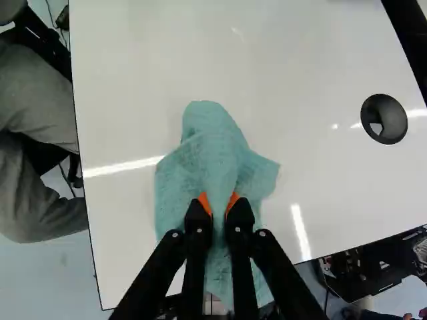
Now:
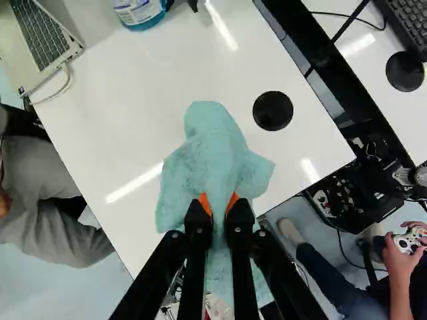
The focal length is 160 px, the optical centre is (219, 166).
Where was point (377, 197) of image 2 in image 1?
[381, 266]
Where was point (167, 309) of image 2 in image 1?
out of view
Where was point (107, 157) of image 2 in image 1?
[142, 91]
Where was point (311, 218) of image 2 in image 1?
[304, 270]
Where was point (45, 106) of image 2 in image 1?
[86, 0]
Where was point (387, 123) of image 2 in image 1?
out of view
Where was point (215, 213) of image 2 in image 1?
moved
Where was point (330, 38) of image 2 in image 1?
out of view
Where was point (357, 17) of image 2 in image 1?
out of view
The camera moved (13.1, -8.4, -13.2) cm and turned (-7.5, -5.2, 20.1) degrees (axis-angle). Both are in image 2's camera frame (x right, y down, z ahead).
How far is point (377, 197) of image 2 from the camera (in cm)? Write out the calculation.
In image 1: (381, 266)
Lens distortion: too large to triangulate
Estimated depth ≈ 88.4 cm
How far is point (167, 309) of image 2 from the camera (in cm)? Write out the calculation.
In image 1: out of view, so can't triangulate
Estimated depth ≈ 61.8 cm
